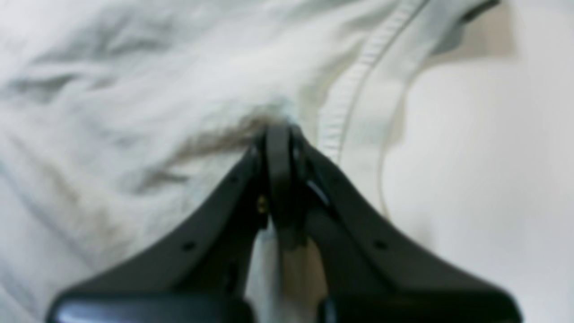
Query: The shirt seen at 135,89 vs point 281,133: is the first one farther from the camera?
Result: Yes.
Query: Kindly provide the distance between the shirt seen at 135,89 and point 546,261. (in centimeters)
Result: 19.3 centimeters.
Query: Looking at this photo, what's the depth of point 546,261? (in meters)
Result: 0.090 meters.
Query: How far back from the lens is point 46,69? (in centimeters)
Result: 12.8 centimeters.
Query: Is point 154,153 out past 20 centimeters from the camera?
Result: No.
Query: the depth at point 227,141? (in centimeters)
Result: 11.6 centimeters.
